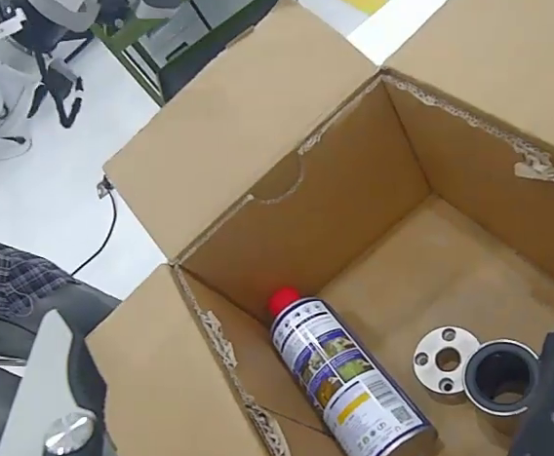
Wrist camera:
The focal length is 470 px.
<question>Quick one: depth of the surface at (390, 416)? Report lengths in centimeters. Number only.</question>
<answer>31.1</answer>
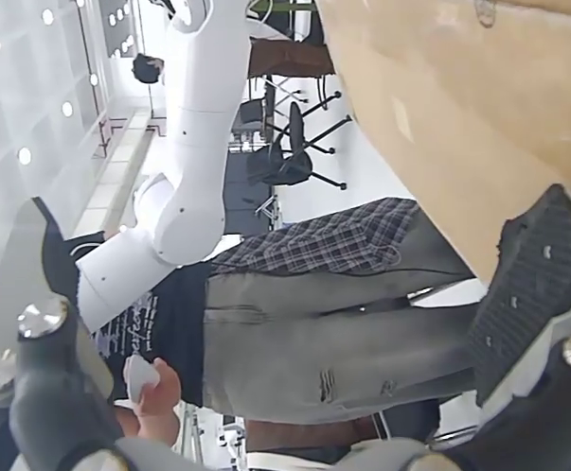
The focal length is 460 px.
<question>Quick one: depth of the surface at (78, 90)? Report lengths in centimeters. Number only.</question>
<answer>763.0</answer>
